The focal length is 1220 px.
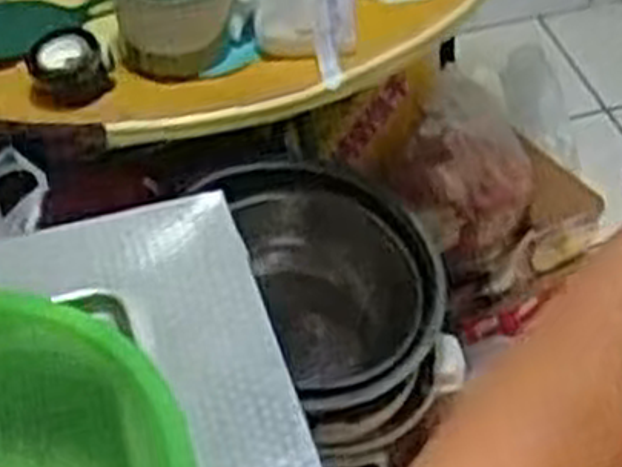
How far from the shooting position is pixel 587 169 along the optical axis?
6.358ft

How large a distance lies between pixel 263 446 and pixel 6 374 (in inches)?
8.30

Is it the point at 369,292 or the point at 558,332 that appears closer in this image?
the point at 558,332

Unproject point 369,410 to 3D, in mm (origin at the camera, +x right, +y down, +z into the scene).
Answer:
(67, 201, 1394)

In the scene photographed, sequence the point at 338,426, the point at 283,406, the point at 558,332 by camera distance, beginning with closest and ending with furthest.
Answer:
1. the point at 558,332
2. the point at 283,406
3. the point at 338,426

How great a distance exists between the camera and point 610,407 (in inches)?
16.01

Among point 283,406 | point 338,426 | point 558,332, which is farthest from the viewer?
point 338,426

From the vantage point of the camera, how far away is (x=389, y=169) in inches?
61.73

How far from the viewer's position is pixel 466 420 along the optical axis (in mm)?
427

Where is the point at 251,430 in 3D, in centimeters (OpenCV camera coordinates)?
(-4.0, 13.2, 82.6)

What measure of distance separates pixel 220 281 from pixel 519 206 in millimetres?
813

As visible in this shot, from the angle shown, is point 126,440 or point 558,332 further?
point 126,440

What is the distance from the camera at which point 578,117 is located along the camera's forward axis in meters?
1.94

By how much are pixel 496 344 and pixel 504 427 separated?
1.19 meters

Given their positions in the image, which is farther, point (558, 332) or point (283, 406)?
point (283, 406)

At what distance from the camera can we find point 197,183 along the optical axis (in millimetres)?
1479

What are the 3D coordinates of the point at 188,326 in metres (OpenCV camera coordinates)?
(-0.090, 0.068, 0.903)

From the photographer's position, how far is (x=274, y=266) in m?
1.43

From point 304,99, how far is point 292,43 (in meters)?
0.05

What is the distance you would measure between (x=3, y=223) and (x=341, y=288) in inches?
19.93

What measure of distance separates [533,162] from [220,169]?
453 millimetres

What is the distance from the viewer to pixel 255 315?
2.984 ft

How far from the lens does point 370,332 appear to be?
1.42 metres
